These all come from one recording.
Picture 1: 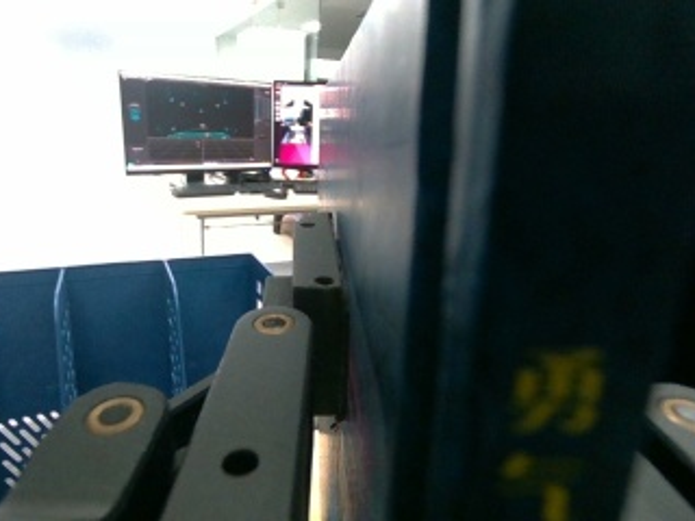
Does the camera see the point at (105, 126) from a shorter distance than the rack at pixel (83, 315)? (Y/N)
N

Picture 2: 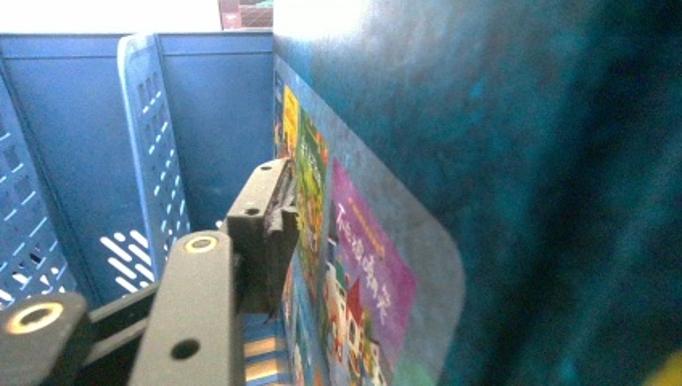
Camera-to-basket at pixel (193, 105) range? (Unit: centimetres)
Maybe 23.2 cm.

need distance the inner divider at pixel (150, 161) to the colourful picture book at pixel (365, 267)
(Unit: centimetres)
Best guess: 15.0 cm.

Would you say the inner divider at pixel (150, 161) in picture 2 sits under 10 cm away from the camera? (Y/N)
N

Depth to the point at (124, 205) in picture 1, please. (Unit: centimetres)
It's about 176.0 cm away.

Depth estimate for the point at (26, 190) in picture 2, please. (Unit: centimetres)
20.6 cm or so.

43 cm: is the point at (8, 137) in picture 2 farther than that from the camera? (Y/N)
N

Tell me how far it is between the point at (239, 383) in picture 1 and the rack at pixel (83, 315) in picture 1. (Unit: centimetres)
I get 39.6 cm.

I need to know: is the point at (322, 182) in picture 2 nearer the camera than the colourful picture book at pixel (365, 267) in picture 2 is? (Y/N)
N

